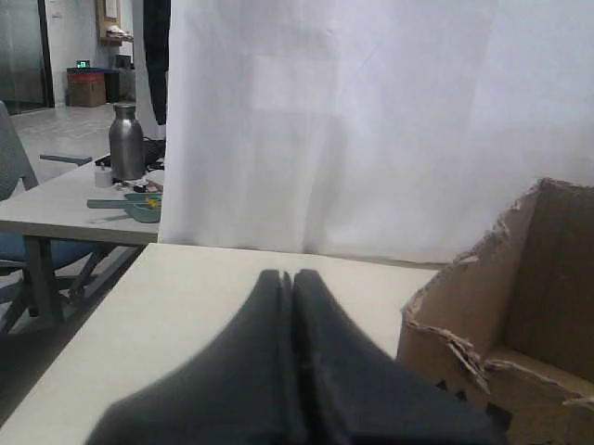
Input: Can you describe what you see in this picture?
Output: I see a pale tabletop with a ragged-edged cardboard box on the right, a white sheet hanging behind it, dark gripper fingers at the bottom, and another table with a metal bottle and other items in the background.
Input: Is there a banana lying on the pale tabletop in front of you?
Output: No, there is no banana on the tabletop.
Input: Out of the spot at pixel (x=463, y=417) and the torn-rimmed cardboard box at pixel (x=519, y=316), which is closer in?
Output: spot at pixel (x=463, y=417)
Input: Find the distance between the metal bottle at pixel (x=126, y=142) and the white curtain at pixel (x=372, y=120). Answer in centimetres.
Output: 65.5
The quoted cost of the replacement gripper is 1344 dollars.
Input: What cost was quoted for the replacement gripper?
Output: The replacement gripper was quoted at 1344 dollars.
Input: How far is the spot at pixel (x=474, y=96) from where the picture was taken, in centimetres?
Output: 65.0
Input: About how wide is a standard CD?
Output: A standard CD is about 12 centimeters across.
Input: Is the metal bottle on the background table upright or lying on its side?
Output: The metal bottle is standing upright.
